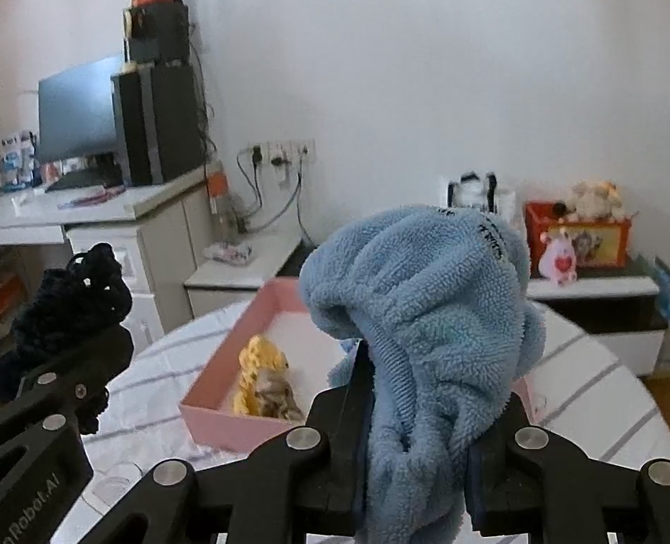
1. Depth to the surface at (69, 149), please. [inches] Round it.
64 inches.
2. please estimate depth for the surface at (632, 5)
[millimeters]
1060 millimeters.
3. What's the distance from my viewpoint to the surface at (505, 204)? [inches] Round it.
52 inches.
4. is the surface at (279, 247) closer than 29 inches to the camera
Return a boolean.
False
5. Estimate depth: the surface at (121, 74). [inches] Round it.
48 inches.
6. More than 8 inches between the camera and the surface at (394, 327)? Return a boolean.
False
